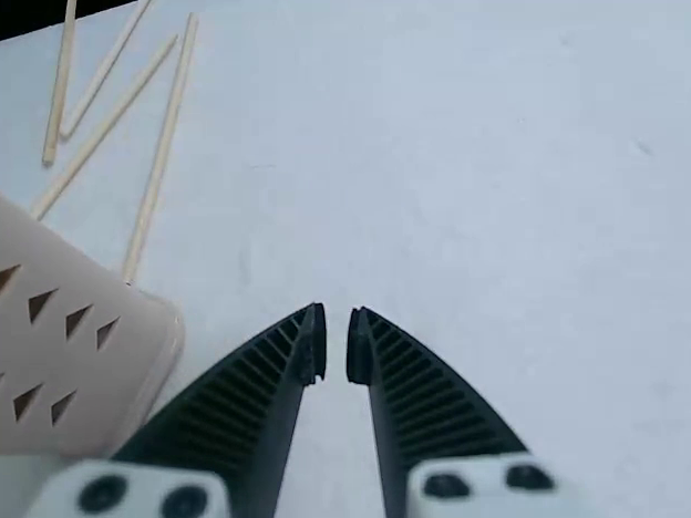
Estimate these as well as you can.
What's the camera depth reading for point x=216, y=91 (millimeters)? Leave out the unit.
293

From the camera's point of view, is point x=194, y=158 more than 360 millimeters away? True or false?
false

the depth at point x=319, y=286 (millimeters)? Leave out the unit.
225

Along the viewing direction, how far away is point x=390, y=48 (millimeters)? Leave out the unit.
292

